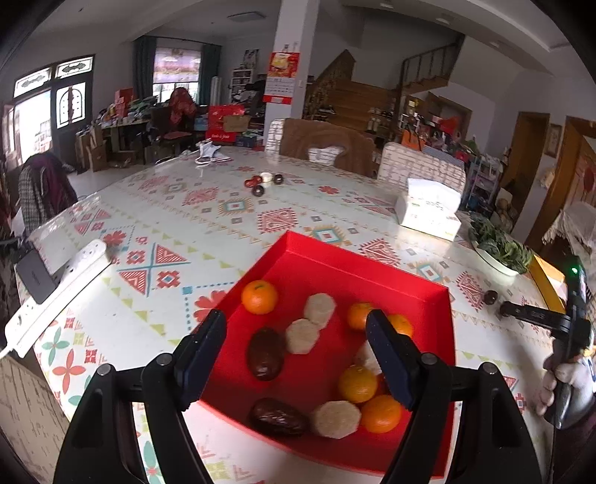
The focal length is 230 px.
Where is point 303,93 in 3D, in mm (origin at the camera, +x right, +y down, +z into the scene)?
(76, -1912, 2303)

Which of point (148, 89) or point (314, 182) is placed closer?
point (314, 182)

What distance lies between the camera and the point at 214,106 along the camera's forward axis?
2225mm

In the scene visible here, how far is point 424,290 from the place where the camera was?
0.267 m

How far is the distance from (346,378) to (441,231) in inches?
16.05

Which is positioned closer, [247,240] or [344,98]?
[247,240]

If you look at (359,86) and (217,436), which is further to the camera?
(359,86)

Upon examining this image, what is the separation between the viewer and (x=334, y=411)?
0.137 m

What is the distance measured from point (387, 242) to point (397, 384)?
351mm

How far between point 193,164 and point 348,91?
156.87 inches

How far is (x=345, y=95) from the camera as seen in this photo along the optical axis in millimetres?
3341

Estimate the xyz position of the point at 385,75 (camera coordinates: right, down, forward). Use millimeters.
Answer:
(1752, -3491, 3310)

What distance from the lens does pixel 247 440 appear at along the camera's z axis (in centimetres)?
13.0

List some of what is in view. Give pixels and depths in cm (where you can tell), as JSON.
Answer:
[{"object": "red tray", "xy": [372, 275], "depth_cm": 29.0}, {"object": "phone", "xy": [35, 275]}, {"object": "power strip", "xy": [56, 293]}]

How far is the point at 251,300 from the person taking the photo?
217mm

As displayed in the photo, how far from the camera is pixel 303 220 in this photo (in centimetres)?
41.0

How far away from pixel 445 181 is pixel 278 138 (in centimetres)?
76.3

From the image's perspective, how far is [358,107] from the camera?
3.261m
